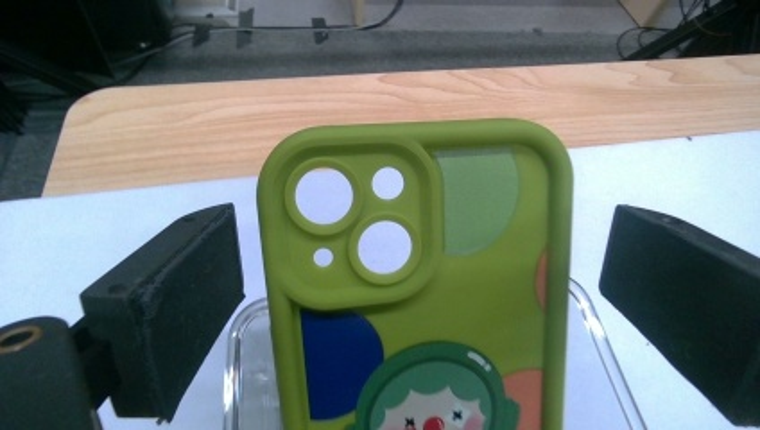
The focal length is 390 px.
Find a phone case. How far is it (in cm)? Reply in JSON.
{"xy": [414, 210], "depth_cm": 9.7}
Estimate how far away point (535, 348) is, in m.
0.104
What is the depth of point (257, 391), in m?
0.158
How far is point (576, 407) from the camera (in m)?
0.168
